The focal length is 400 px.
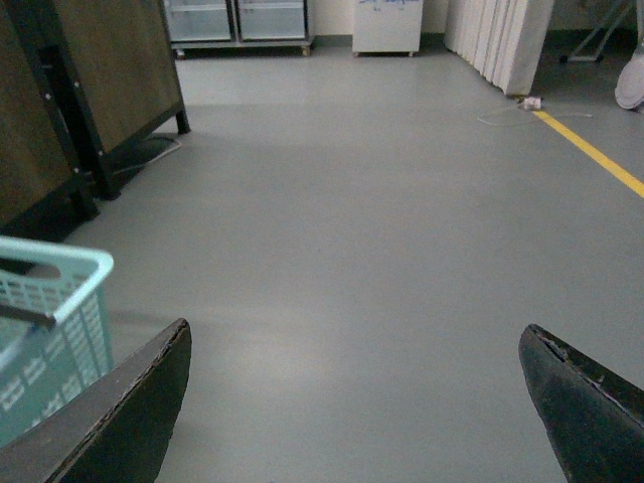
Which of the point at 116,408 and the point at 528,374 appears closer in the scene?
the point at 116,408

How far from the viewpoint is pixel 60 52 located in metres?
1.058

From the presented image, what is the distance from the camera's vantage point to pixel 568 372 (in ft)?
0.269

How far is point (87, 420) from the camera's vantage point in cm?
6.6

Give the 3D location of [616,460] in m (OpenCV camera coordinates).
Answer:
(0.053, 0.039, 0.071)

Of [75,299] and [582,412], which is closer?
[582,412]

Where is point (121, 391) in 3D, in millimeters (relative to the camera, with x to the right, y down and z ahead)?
(-36, 26, 72)

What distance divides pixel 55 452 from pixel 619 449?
0.307ft

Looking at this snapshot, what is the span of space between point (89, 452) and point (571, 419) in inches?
3.55

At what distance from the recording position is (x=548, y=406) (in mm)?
88

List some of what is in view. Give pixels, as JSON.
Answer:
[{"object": "floor", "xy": [382, 201]}]

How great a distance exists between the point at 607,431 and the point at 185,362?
8.8 centimetres

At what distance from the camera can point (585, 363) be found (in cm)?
8.1

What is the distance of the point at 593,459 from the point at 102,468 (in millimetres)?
90

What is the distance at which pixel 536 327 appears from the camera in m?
0.095

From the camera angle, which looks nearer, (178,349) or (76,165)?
(178,349)

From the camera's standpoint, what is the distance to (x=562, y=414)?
8.4 centimetres

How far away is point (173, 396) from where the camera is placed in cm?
8.8
